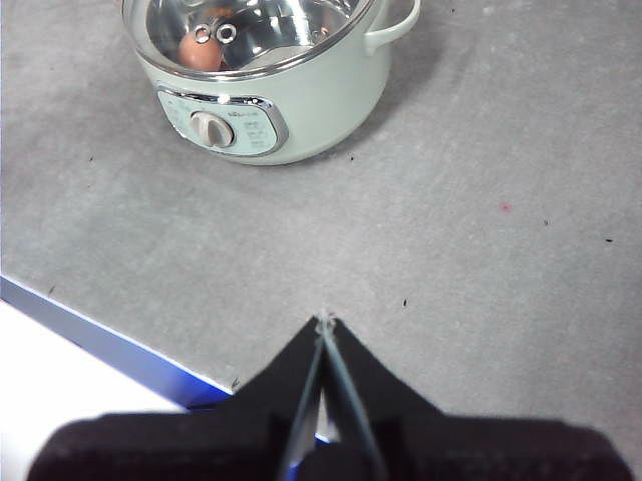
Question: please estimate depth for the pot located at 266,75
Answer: 356 mm

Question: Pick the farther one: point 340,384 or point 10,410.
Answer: point 10,410

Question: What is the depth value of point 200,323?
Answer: 410 mm

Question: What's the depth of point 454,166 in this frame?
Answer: 445 mm

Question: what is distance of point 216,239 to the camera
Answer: 446 mm

